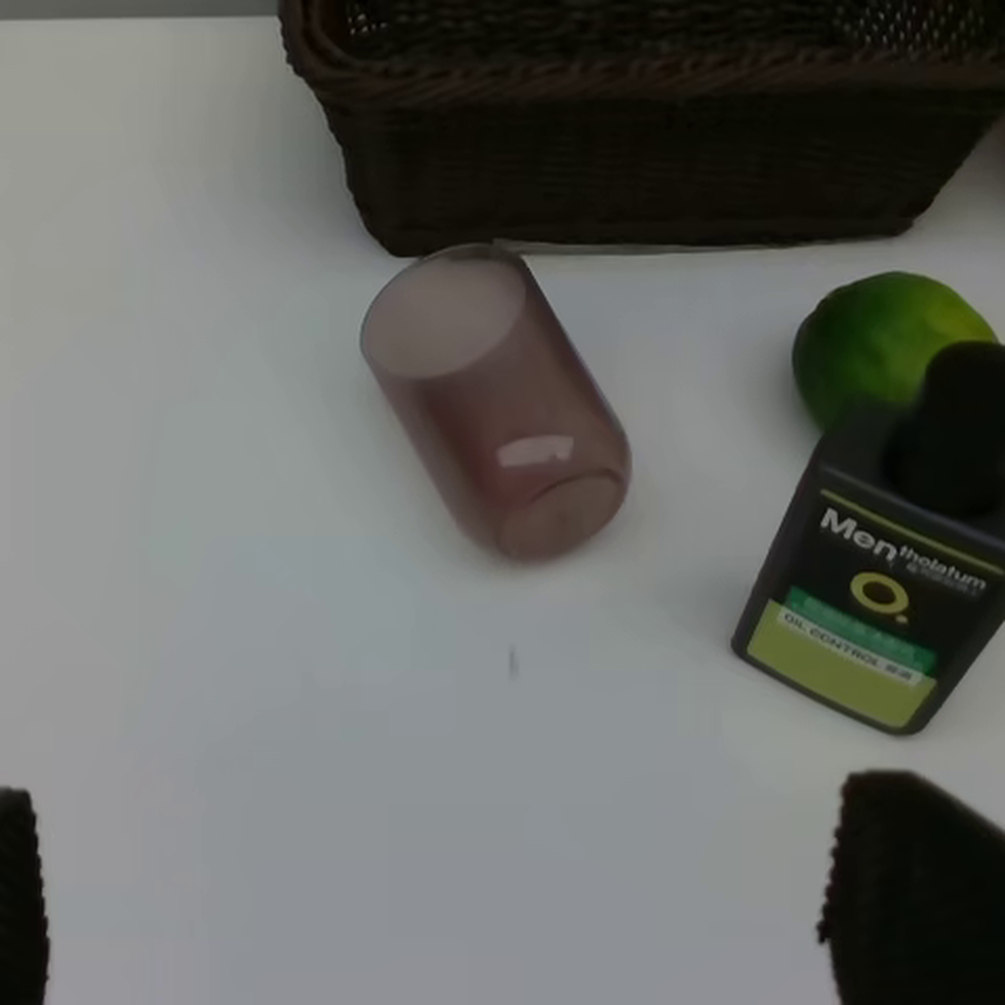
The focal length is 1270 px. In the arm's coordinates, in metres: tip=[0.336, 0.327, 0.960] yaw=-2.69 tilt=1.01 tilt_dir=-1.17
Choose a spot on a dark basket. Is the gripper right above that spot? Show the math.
Dark basket: pixel (662, 126)
Going straight down, the gripper lands: below the image
Error right in the image ≈ 0.112 m
Error up in the image ≈ 0.338 m
Image right, in the arm's axes = (cos(yaw), sin(yaw)) = (cos(-2.69), sin(-2.69)) = (-0.900, -0.436)
Image up, in the arm's axes = (-sin(yaw), cos(yaw)) = (0.436, -0.900)
Move = error right × image right + error up × image up = 0.112 × (-0.900, -0.436) + 0.338 × (0.436, -0.900) = (0.047, -0.353) m
Goal = tip + move = (0.336, 0.327) + (0.047, -0.353) = (0.383, -0.026) m
Length of the move = √(0.047² + (-0.353)²) = 0.356 m
Lined up (within 0.02 m)? 0.356 ≥ 0.02, so no
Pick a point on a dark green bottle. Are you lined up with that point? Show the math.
Dark green bottle: pixel (903, 568)
Going straight down, the gripper lands: below the image
Error right in the image ≈ 0.146 m
Error up in the image ≈ 0.135 m
Image right, in the arm's axes = (cos(yaw), sin(yaw)) = (cos(-2.69), sin(-2.69)) = (-0.900, -0.436)
Image up, in the arm's axes = (-sin(yaw), cos(yaw)) = (0.436, -0.900)
Move = error right × image right + error up × image up = 0.146 × (-0.900, -0.436) + 0.135 × (0.436, -0.900) = (-0.073, -0.185) m
Goal = tip + move = (0.336, 0.327) + (-0.073, -0.185) = (0.263, 0.142) m
Length of the move = √((-0.073)² + (-0.185)²) = 0.199 m
Lined up (within 0.02 m)? 0.199 ≥ 0.02, so no
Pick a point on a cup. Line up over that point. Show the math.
Cup: pixel (495, 430)
Going straight down, the gripper lands: below the image
Error right in the image ≈ 0.046 m
Error up in the image ≈ 0.205 m
Image right, in the arm's axes = (cos(yaw), sin(yaw)) = (cos(-2.69), sin(-2.69)) = (-0.900, -0.436)
Image up, in the arm's axes = (-sin(yaw), cos(yaw)) = (0.436, -0.900)
Move = error right × image right + error up × image up = 0.046 × (-0.900, -0.436) + 0.205 × (0.436, -0.900) = (0.048, -0.205) m
Goal = tip + move = (0.336, 0.327) + (0.048, -0.205) = (0.384, 0.122) m
Length of the move = √(0.048² + (-0.205)²) = 0.211 m
Already lined up (within 0.02 m)? 0.211 ≥ 0.02, so no
